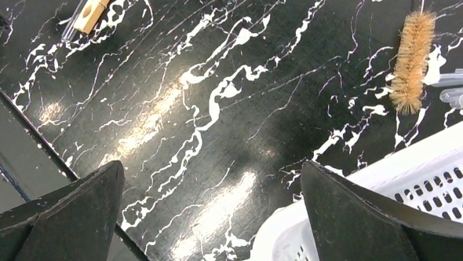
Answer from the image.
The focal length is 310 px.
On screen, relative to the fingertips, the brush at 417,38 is higher.
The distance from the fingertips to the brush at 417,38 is 257 millimeters.
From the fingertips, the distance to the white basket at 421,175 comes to 244 millimeters.
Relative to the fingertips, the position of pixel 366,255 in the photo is lower.
